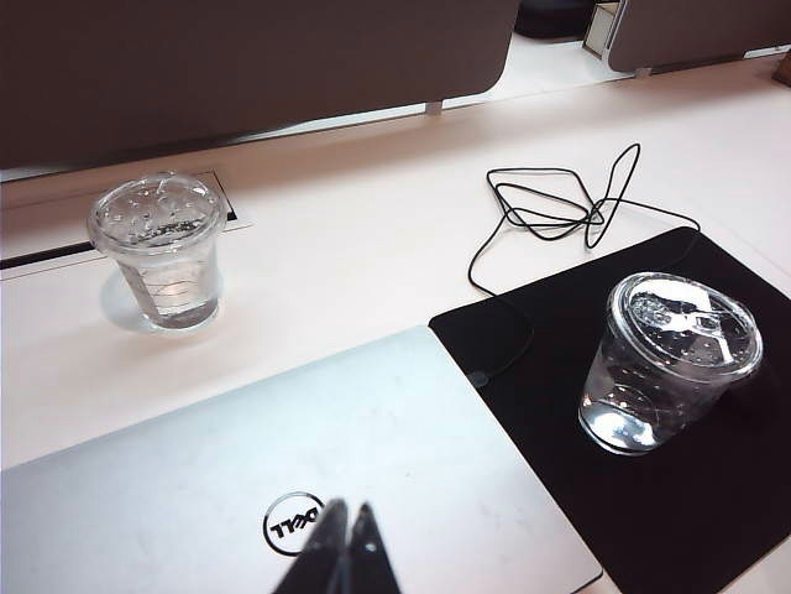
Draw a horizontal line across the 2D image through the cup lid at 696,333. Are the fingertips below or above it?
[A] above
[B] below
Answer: B
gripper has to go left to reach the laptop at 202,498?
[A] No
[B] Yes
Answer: B
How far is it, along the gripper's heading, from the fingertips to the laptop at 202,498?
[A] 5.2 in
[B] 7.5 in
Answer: B
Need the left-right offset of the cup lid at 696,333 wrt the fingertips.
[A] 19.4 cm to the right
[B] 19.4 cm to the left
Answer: A
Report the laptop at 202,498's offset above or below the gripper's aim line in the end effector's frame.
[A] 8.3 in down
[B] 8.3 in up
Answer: A
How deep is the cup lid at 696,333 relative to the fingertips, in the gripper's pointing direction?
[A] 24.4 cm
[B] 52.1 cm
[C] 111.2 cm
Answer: A
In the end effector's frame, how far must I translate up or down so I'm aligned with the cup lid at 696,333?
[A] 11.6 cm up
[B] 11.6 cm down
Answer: B
